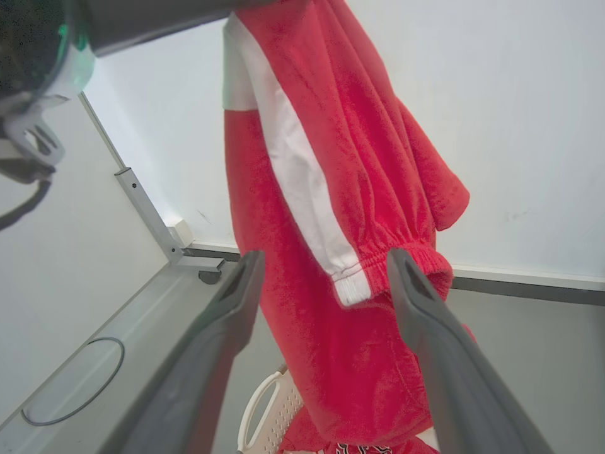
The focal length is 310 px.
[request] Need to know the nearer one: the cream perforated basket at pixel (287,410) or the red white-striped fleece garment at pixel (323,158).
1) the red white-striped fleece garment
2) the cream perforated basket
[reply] 1
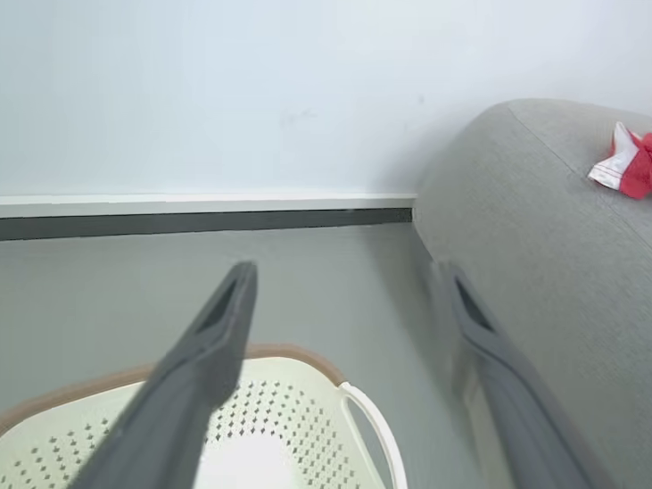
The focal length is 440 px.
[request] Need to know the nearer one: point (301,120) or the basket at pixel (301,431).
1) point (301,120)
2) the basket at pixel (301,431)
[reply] 2
